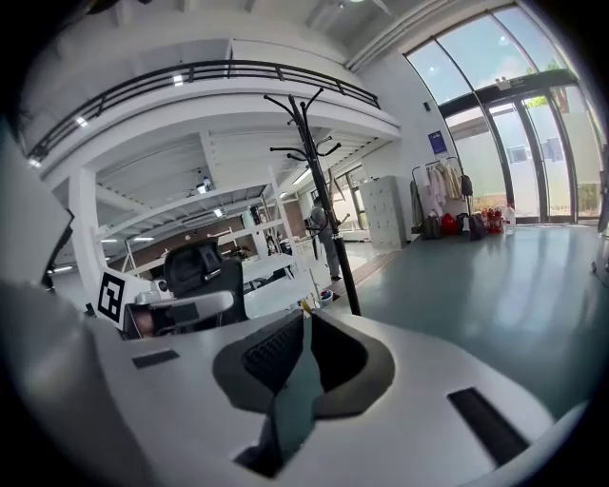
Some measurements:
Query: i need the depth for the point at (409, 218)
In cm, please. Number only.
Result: 318.0
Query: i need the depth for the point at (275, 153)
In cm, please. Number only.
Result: 287.4
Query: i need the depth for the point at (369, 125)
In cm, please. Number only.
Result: 206.2
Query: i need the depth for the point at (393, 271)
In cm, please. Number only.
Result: 204.4
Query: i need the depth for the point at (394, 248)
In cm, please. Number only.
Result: 341.7
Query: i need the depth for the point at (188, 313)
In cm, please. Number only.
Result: 12.0
